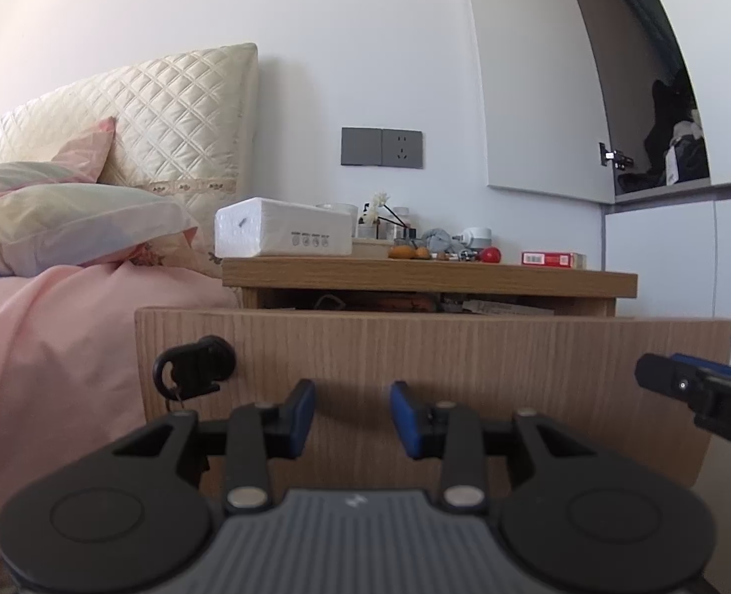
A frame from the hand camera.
### Say whether the drawer located at (430, 365) is located less than 80 mm from the camera that shot this. Format: JSON
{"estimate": false}

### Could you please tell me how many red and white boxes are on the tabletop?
There is one red and white box.

### Guess how far point (459, 71) is from the lens. Use millimetres. Format: JSON
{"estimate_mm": 714}

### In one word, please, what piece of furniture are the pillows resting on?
Bed

### So how far away from us is the white tissue pack located at (282, 231) in this picture (millimetres)? Format: JSON
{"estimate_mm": 351}

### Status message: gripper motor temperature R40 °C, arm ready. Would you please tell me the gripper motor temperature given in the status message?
The gripper motor temperature is R40 °C.

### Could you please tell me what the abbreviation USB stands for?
Universal Serial Bus

### What's the depth of point (168, 318) in this frame (millimetres)? Format: JSON
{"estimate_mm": 157}

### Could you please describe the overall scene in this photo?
A gripper is in front of a wooden bedside table in a bedroom, with various small items on top of the table. A bed with pink bedding and a quilted cream headboard is on the left. On the right, a white cabinet stands open with dark items inside.

